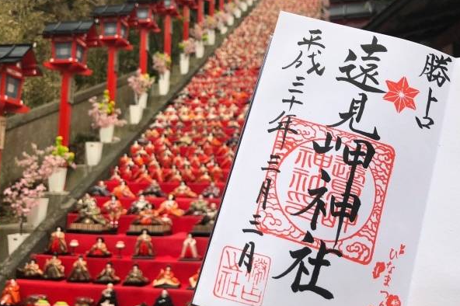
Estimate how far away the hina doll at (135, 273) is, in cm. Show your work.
Endpoints: (123, 281), (148, 281)
Physical span ≈ 23.6 cm
Span in the image = 148 − 123 = 25 px
Focal length ≈ 520 px
Depth = focal length × physical span ÷ span in the image = 520 × 23.6 ÷ 25 = 490.9 cm
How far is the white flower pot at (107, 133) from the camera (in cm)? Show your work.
Endpoints: (109, 124), (109, 143)
Physical span ≈ 29.8 cm
Span in the image = 143 − 124 = 19 px
Depth = focal length × physical span ÷ span in the image = 520 × 29.8 ÷ 19 = 815.6 cm
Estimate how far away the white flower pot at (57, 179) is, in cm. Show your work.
Endpoints: (59, 167), (55, 193)
Physical span ≈ 33.9 cm
Span in the image = √((59 − 55)² + (193 − 167)²) = 26 px
Depth = focal length × physical span ÷ span in the image = 520 × 33.9 ÷ 26 = 678.0 cm
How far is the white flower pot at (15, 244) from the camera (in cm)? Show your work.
Endpoints: (28, 233), (9, 254)
Physical span ≈ 30.8 cm
Span in the image = √((28 − 9)² + (254 − 233)²) = 28 px
Depth = focal length × physical span ÷ span in the image = 520 × 30.8 ÷ 28 = 572.0 cm
